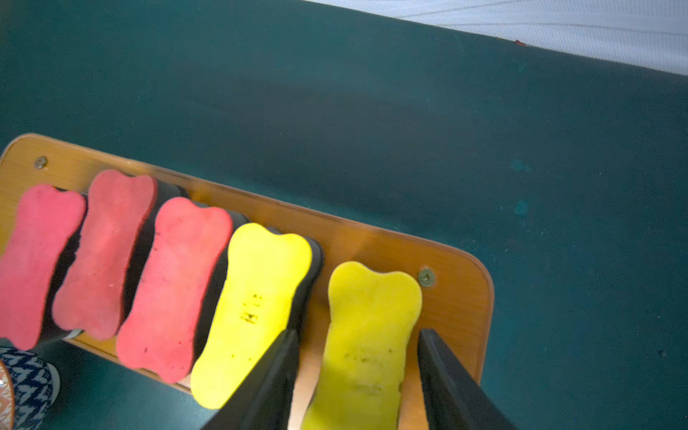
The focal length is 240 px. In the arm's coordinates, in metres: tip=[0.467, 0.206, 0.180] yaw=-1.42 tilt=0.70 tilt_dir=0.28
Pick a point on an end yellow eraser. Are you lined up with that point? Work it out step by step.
End yellow eraser: at (372, 327)
Going straight down, the gripper lands at: (361, 350)
Offset right in the picture: about 0.004 m
Offset up in the picture: about 0.008 m
Picture right, in the arm's axes = (cos(yaw), sin(yaw)) = (cos(-1.42), sin(-1.42)) = (0.150, -0.989)
Picture up, in the arm's axes = (-sin(yaw), cos(yaw)) = (0.989, 0.150)
Move = offset right * picture right + offset up * picture up = 0.004 * (0.150, -0.989) + 0.008 * (0.989, 0.150) = (0.009, -0.003) m
Goal = tip + move = (0.467, 0.206) + (0.009, -0.003) = (0.476, 0.203) m
Distance to move = sqrt(0.009^2 + (-0.003)^2) = 0.009 m
Lined up (within 0.02 m)? 0.009 < 0.02, so yes
